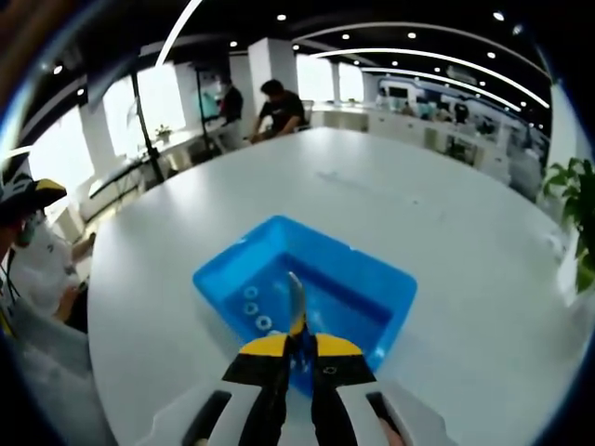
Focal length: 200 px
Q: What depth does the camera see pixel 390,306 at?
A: ~16.5 cm
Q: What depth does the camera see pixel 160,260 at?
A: ~25.5 cm
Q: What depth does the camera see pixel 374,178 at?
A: ~41.7 cm
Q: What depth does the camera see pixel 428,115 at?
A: ~330.5 cm
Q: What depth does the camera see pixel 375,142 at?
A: ~70.3 cm
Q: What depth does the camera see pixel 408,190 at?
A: ~37.3 cm
